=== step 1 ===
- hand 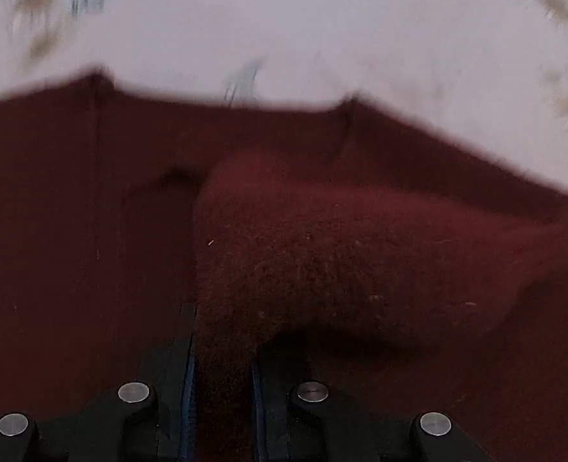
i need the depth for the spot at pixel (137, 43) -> approx. 26.6 centimetres
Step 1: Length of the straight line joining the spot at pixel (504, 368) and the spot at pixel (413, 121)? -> approx. 15.4 centimetres
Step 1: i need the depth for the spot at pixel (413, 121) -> approx. 23.5 centimetres
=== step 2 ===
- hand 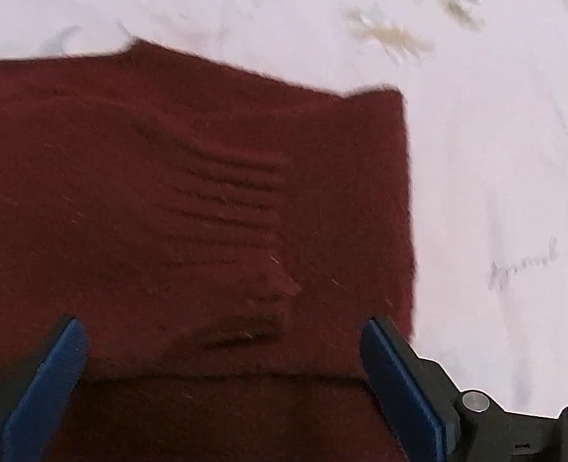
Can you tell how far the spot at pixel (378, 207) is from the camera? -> approx. 20.3 centimetres
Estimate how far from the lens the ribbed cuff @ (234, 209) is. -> approx. 19.9 centimetres
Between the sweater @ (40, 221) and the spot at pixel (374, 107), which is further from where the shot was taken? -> the spot at pixel (374, 107)
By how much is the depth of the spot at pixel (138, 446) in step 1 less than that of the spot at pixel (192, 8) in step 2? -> 22.4 centimetres
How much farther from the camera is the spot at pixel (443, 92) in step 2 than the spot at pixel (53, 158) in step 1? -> 7.4 centimetres
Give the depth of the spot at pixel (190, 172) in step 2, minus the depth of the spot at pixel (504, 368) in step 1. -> 4.0 centimetres
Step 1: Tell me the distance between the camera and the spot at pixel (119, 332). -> approx. 17.6 centimetres
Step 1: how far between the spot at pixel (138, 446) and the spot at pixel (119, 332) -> approx. 12.5 centimetres
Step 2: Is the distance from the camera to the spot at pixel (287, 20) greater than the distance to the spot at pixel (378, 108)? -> yep
